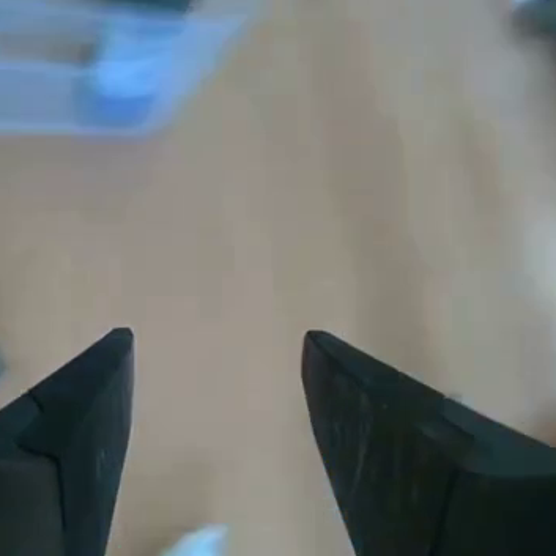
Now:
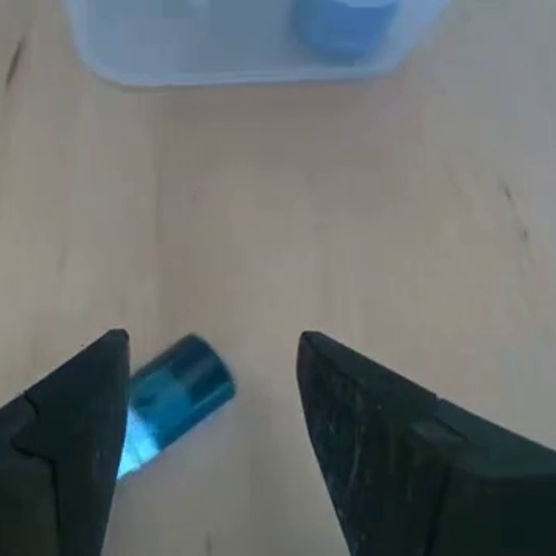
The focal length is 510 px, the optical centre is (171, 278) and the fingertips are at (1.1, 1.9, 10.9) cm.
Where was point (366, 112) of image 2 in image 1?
[126, 167]
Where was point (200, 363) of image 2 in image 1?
out of view
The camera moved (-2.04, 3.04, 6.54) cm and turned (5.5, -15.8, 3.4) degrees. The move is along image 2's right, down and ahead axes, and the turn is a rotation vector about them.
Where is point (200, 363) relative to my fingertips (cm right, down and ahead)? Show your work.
Same point in image 1: out of view, so can't triangulate
Depth by eye ≈ 11.8 cm
Right of the camera = (x − centre x) × depth / focal length = (200 − 171) × 11.8 / 510 = 0.7 cm
Down from the camera = (y − centre y) × depth / focal length = (363 − 278) × 11.8 / 510 = 2.0 cm
Offset = (right, down, depth) − fingertips = (0.7, 2.0, 11.8) − (1.1, 1.9, 10.9) = (-0.4, 0.1, 0.9) cm
Between the fingers? maybe
